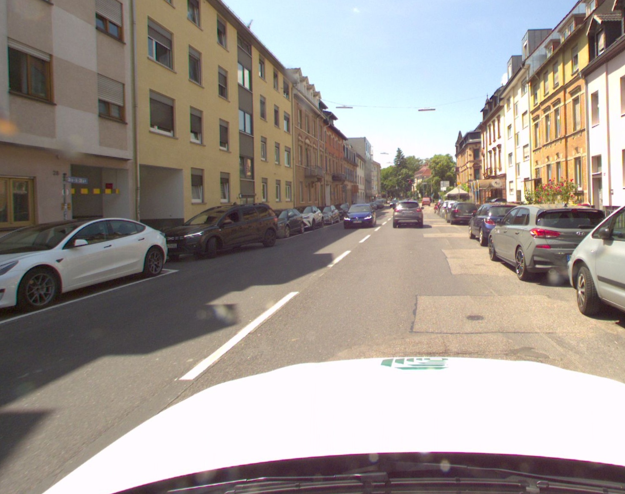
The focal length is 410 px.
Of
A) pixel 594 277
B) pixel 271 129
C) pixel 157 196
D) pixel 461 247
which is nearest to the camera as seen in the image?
pixel 594 277

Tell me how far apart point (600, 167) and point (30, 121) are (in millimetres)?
21717

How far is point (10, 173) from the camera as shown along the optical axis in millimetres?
12162

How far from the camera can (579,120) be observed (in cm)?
1972

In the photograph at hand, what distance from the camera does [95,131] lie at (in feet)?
45.8

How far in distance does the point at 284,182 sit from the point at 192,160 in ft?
45.1

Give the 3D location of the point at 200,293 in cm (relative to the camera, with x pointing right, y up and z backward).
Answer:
(-186, -77, -809)

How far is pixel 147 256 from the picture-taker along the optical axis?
1055 cm

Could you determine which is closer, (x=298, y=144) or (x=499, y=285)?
(x=499, y=285)

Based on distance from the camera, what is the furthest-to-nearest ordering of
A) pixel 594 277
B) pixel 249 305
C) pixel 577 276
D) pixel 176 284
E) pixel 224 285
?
pixel 176 284, pixel 224 285, pixel 249 305, pixel 577 276, pixel 594 277

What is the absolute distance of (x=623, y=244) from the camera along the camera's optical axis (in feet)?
12.9

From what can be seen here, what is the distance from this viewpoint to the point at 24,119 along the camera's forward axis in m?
11.7

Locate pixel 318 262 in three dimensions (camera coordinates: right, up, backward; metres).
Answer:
(0.25, -0.39, -11.10)

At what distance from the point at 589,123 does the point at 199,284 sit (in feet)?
63.7

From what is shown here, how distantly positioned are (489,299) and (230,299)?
419 centimetres

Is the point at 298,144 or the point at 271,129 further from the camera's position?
the point at 298,144

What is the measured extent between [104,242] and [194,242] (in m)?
4.35

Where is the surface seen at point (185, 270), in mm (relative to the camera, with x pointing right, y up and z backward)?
(-3053, -541, -11759)

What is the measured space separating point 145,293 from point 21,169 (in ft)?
20.5

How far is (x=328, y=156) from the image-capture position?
49.9 meters

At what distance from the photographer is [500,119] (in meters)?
39.7

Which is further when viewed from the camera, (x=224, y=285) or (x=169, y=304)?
(x=224, y=285)

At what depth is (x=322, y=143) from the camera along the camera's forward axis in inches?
1817
